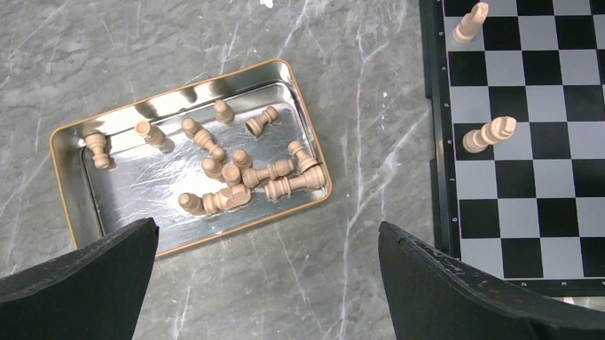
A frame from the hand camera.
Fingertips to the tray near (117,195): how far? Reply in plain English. Right now, the tray near (117,195) is 9 in from the gripper tips.
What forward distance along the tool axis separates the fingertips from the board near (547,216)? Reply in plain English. In the gripper's forward direction, the gap from the tips to the board measures 4 in.
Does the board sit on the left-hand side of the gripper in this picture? no
